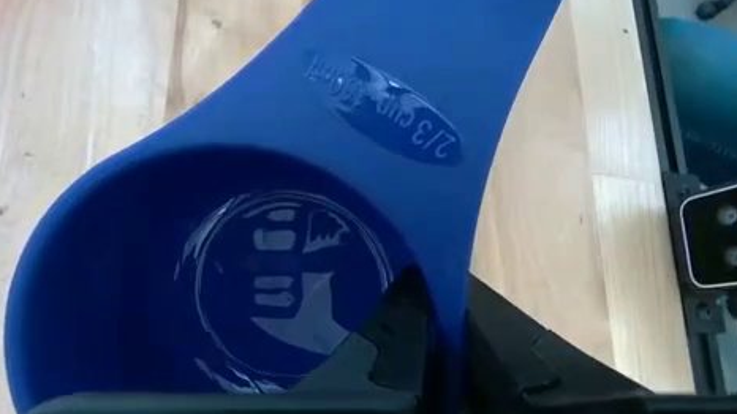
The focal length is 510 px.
Please tell me the depth of the spot at 5,114 as seen from the camera.
[A] 9.4 cm
[B] 17.0 cm

B

Please tell me the depth of the spot at 250,97 as seen from the camera.
[A] 16.7 cm
[B] 8.2 cm

B

Please tell me the depth of the spot at 302,150 as seen from the camera.
[A] 13.0 cm
[B] 20.8 cm
[C] 5.1 cm
[D] 8.1 cm

D

Please tell me the depth of the spot at 57,327 as seen from the camera.
[A] 3.1 cm
[B] 9.4 cm
[C] 5.4 cm

B

Please tell me the depth of the spot at 533,354 as seen from the camera.
[A] 11.9 cm
[B] 6.6 cm

B

